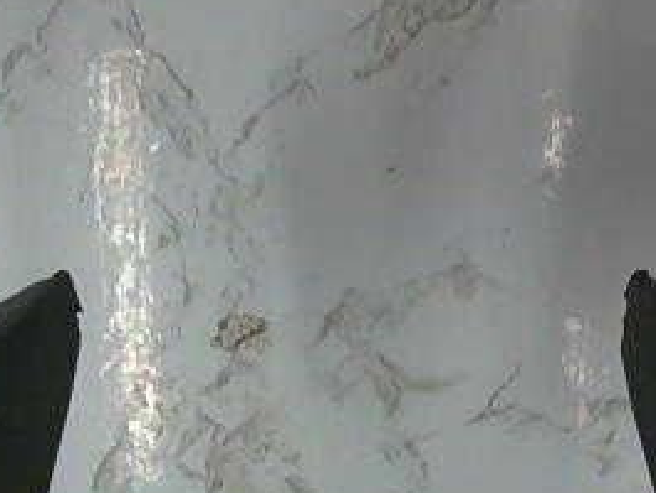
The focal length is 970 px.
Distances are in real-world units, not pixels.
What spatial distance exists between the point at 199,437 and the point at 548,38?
4.53 inches

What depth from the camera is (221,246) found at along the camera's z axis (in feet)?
0.685

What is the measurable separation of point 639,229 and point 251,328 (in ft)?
0.277

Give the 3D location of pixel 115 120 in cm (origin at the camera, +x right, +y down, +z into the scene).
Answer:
(-4.5, -2.7, 20.5)

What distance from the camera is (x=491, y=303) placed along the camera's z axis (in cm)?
20.4

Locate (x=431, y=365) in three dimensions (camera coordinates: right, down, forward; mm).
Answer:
(22, 25, 209)

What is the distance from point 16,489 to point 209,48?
103mm

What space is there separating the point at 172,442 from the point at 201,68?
0.276 feet

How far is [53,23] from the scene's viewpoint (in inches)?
7.94

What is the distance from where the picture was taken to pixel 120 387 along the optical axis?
220mm

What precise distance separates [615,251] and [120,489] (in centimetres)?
12.3

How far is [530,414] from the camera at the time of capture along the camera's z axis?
0.684 ft

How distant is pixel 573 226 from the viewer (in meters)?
0.197

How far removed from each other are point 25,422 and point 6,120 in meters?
0.098

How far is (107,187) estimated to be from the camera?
20.9 centimetres

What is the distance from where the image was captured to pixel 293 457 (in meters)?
0.219

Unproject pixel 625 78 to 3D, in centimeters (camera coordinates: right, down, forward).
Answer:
(5.9, -3.3, 18.8)

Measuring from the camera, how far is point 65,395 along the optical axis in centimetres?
14.8
